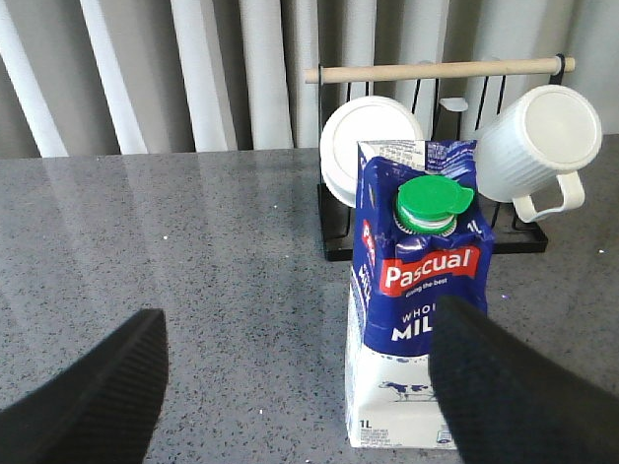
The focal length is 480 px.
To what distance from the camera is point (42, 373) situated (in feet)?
1.28

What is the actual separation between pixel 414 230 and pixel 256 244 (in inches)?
11.69

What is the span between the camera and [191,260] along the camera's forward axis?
493 mm

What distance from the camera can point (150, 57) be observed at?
2.009ft

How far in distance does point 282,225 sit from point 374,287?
30.4 cm

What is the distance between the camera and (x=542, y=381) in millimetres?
75

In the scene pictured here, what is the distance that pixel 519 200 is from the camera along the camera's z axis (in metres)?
0.46

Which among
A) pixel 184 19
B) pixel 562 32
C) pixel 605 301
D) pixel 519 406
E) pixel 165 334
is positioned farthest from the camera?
pixel 562 32

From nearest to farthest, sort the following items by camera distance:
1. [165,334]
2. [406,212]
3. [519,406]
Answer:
[519,406]
[165,334]
[406,212]

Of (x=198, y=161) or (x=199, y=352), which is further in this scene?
(x=198, y=161)

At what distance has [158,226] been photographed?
542mm

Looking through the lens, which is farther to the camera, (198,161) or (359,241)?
(198,161)

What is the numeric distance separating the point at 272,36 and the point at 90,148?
0.32 meters

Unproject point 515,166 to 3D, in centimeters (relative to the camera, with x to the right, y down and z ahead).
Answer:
(17.3, -5.4, 40.4)

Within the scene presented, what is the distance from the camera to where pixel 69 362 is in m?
0.40

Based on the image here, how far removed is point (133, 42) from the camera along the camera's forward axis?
0.59 m

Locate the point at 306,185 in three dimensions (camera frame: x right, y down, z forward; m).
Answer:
(-0.004, -0.058, 0.598)

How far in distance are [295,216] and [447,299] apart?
44.9 cm

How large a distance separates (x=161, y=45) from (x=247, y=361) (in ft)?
1.41

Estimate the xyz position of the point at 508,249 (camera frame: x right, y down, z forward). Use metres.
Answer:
(0.199, 0.018, 0.487)

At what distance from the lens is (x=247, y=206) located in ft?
1.86

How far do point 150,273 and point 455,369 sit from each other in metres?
0.43
